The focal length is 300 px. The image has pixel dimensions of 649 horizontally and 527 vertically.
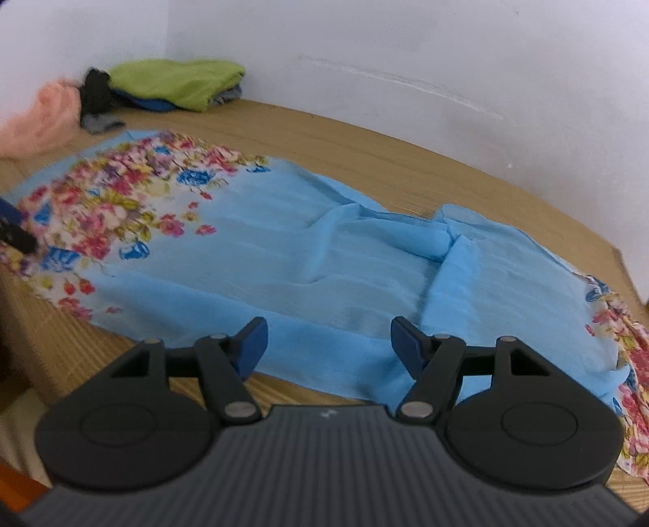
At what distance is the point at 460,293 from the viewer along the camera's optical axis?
0.297 meters

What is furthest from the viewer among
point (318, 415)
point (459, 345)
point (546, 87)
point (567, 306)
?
point (546, 87)

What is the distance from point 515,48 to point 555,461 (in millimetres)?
805

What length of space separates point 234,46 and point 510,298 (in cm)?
98.2

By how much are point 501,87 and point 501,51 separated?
0.098 metres

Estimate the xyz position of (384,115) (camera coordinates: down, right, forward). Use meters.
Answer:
(-0.398, 0.136, 0.685)

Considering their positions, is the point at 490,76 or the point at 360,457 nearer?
the point at 360,457

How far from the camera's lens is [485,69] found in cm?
52.2

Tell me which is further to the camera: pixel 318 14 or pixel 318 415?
pixel 318 14

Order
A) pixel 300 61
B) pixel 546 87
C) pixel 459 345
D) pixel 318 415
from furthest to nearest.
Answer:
pixel 300 61 → pixel 546 87 → pixel 459 345 → pixel 318 415

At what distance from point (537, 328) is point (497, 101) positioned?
572mm

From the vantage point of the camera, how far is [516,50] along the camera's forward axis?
461 mm

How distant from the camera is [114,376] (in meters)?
0.067

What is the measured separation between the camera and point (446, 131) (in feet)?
2.117

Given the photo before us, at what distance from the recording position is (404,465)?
0.143ft

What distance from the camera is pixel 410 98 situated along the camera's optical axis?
0.636 meters

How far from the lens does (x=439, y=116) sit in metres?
0.632

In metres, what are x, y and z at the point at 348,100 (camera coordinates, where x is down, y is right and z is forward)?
(-0.448, 0.046, 0.697)

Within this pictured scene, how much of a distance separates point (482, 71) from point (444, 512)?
2.589ft

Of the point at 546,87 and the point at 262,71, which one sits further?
the point at 262,71

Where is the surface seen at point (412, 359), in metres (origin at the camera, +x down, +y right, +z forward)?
(0.033, 0.031, 0.108)

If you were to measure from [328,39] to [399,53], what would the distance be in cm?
19.3

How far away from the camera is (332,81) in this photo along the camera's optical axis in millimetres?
683
